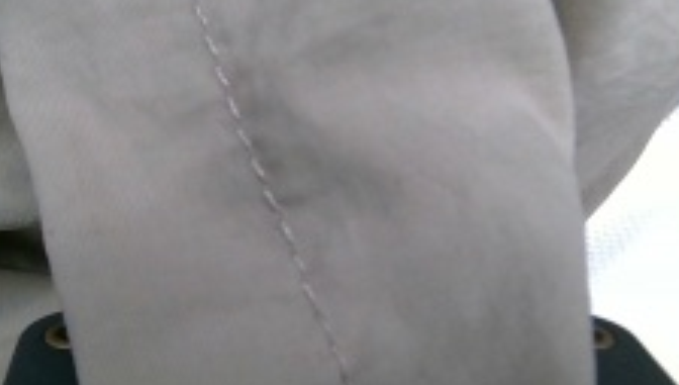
* **the point at [595, 274] depth (from camera):** 32.8 cm
* **the beige garment at [292, 247] camera depth:** 6.3 cm
* **depth at the point at [147, 147]:** 6.4 cm
* **depth reading for the point at [489, 298]:** 6.3 cm
* **the point at [201, 313] distance to camera:** 6.0 cm
